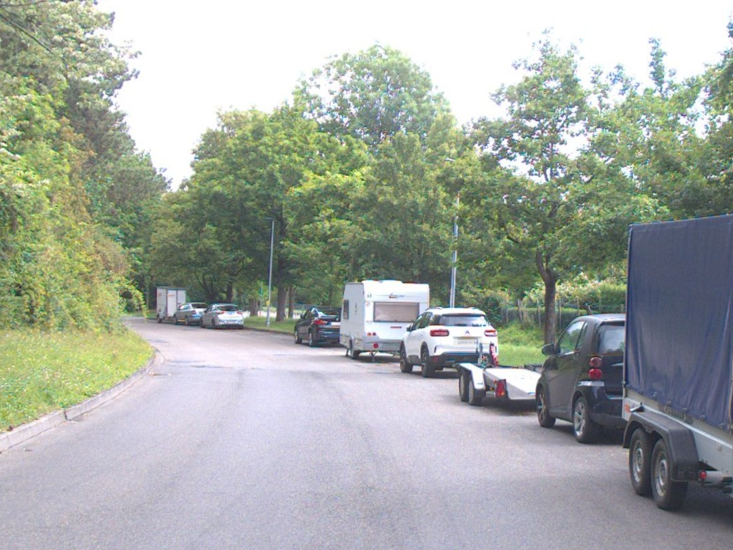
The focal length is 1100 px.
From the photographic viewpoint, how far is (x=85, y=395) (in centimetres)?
1825

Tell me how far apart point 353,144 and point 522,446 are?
5412 cm

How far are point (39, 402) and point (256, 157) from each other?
50.0 meters

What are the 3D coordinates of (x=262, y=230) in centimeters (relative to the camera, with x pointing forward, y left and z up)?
(6956, 648, 263)

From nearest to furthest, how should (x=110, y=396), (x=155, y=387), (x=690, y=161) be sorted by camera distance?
(x=690, y=161), (x=110, y=396), (x=155, y=387)

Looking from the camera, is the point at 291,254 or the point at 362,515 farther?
the point at 291,254

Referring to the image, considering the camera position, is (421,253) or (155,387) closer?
(155,387)

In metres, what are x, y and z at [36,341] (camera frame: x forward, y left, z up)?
(23.76, 7.00, -1.37)

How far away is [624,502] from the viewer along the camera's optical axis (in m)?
9.09

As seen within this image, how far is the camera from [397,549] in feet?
24.0

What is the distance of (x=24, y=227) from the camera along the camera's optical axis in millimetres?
23030

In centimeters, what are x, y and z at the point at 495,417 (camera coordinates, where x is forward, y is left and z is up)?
(1665, -198, -208)

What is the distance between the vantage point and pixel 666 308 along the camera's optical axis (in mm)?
9724

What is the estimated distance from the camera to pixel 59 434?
14305 millimetres

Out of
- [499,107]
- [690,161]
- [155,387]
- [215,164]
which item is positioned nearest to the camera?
[690,161]

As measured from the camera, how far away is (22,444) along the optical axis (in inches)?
515

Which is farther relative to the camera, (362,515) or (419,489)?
(419,489)

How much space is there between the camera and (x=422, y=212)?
44183mm

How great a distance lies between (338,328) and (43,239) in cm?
2080

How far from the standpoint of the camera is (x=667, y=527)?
8061 millimetres

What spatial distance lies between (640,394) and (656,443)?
1.11m

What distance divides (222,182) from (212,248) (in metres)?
10.3

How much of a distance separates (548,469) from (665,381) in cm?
184
